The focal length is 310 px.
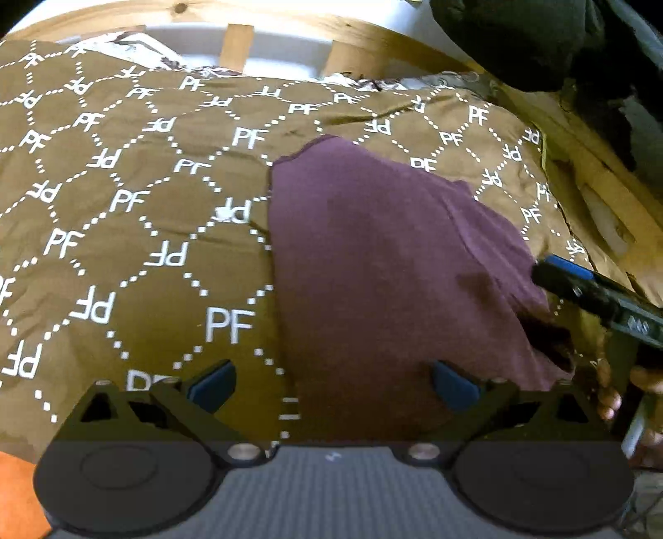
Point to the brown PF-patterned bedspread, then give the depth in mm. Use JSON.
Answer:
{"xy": [124, 231], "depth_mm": 206}

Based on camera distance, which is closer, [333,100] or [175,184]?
[175,184]

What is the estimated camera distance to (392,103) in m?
0.339

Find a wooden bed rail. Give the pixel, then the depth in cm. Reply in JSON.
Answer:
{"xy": [289, 25], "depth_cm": 36.8}

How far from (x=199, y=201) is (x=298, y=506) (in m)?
0.256

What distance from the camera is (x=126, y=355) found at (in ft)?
0.528

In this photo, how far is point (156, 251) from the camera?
211 millimetres

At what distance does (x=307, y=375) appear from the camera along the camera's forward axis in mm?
186

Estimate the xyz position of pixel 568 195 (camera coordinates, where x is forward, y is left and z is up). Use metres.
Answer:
(0.373, -0.375, 0.149)

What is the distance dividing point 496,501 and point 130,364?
0.653ft

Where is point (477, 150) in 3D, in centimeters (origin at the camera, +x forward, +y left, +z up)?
(35.4, -19.3, 18.6)

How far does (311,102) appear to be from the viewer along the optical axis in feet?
1.053

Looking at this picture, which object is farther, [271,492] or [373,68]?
[373,68]

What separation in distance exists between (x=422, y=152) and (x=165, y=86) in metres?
0.335

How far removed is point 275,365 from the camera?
0.195 m

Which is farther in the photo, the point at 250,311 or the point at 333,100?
the point at 333,100

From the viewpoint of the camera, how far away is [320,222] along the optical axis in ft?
0.763

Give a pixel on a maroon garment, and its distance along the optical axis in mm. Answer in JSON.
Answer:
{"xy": [385, 265], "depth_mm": 202}

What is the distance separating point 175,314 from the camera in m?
0.191

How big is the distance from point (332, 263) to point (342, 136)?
0.632ft
